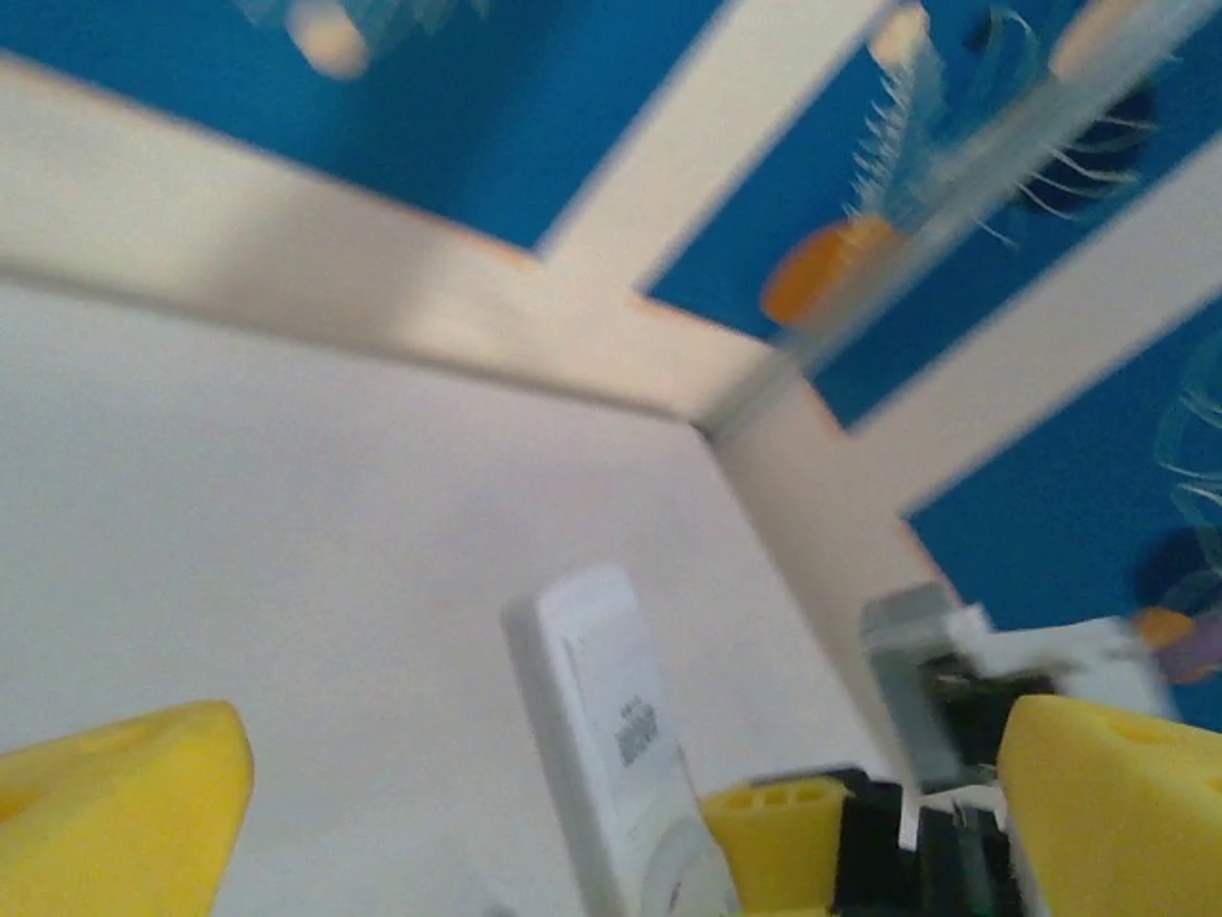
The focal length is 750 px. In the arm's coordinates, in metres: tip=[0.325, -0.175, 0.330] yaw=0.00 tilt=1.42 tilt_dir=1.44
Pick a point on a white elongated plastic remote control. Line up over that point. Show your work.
White elongated plastic remote control: pixel (642, 849)
Going straight down, the gripper lands: below the image
Gap right in the image ≈ 0.079 m
Gap up in the image ≈ 0.042 m
Image right, in the arm's axes = (cos(yaw), sin(yaw)) = (cos(0.00), sin(0.00)) = (1.000, 0.000)
Image up, in the arm's axes = (-sin(yaw), cos(yaw)) = (0.000, 1.000)
Move = gap right × image right + gap up × image up = 0.079 × (1.000, 0.000) + 0.042 × (0.000, 1.000) = (0.079, 0.042) m
Target = tip + move = (0.325, -0.175) + (0.079, 0.042) = (0.404, -0.133) m
Distance to move = √(0.079² + 0.042²) = 0.089 m
Already lined up (within 0.02 m)? 0.089 ≥ 0.02, so no
